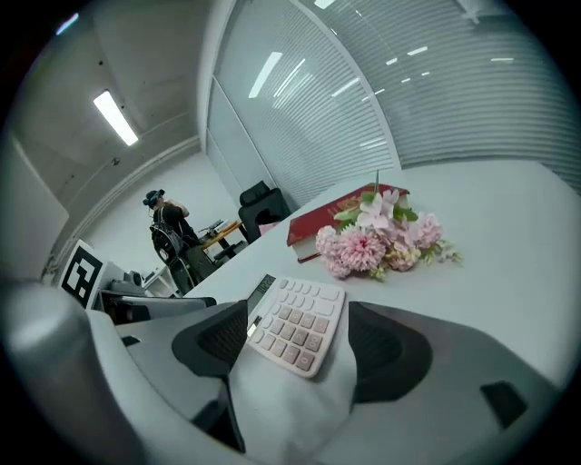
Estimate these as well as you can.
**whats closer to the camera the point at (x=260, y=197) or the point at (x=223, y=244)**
the point at (x=260, y=197)

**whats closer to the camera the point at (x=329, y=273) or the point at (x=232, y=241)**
the point at (x=329, y=273)

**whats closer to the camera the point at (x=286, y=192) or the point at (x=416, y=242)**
the point at (x=416, y=242)

